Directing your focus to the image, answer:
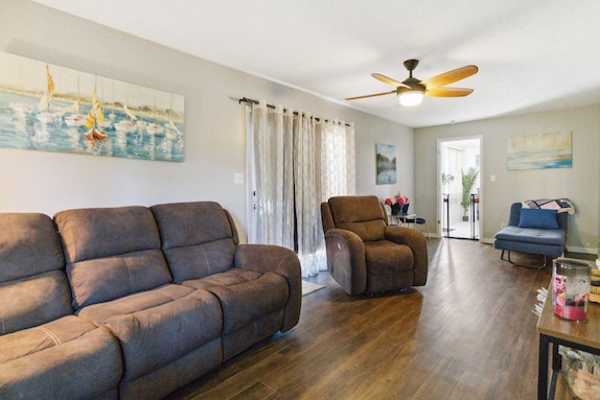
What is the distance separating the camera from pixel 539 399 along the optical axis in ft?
3.77

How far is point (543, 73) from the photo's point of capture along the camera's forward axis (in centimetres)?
341

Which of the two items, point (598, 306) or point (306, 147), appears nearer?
point (598, 306)

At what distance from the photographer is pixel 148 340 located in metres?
1.53

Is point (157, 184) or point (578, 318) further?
point (157, 184)

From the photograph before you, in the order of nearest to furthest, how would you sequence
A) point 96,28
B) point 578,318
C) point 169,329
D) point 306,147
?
point 578,318 → point 169,329 → point 96,28 → point 306,147

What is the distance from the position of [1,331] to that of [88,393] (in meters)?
0.67

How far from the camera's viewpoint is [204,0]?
2.09m

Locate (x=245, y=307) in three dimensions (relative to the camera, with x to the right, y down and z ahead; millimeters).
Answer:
(-352, 694, 1967)

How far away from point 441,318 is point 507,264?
2385 millimetres

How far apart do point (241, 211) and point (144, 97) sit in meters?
1.41

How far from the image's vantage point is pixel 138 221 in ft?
7.53

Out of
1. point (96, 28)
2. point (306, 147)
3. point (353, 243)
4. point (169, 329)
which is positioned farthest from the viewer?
point (306, 147)

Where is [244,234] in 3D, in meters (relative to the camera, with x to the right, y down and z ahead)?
(-0.61, 0.38, 3.32)

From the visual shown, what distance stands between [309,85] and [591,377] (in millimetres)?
3546

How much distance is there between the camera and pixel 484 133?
5.83 meters

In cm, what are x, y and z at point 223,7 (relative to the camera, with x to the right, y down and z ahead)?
(-55, -137, 217)

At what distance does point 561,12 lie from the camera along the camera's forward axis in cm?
217

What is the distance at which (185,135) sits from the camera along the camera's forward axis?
9.45 ft

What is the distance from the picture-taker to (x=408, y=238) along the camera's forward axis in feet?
11.1

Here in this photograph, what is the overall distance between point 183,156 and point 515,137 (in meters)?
5.78

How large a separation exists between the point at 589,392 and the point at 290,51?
3.08 m

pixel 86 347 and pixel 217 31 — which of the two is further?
pixel 217 31
